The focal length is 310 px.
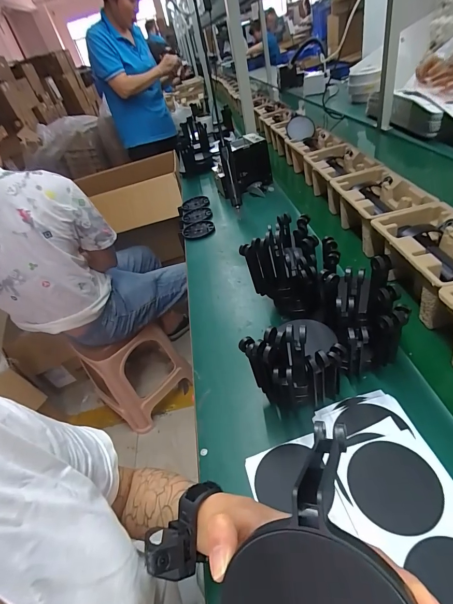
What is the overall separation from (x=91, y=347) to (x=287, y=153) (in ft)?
3.37

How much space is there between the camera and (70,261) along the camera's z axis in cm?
84.2

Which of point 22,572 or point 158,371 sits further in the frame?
point 158,371

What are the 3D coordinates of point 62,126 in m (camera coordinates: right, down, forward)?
(-1.097, -1.177, 2.086)

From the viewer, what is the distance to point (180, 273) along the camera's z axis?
117.1cm

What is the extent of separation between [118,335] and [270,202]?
2.242 ft

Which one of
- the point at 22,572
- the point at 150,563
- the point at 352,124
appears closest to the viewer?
the point at 22,572

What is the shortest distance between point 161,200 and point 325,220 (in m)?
0.69

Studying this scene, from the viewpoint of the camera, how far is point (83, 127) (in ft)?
6.69

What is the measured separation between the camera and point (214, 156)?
54.38 inches

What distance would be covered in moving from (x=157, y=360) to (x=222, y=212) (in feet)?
2.95

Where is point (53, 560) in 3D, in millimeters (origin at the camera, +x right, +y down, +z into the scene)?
(-116, 174, 209)

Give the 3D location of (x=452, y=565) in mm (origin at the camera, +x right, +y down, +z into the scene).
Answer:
(216, 251, 297)

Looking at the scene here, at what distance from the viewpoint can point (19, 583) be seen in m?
0.19

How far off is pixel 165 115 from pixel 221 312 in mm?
1597

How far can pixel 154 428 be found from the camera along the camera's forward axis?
1305mm

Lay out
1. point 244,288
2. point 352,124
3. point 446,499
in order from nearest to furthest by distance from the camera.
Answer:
point 446,499, point 244,288, point 352,124

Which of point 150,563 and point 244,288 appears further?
point 244,288

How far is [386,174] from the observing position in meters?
0.76

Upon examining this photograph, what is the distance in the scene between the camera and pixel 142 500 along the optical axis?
354mm

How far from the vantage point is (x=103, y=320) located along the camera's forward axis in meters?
1.04

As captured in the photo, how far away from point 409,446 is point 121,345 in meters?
0.94

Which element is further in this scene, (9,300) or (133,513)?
(9,300)
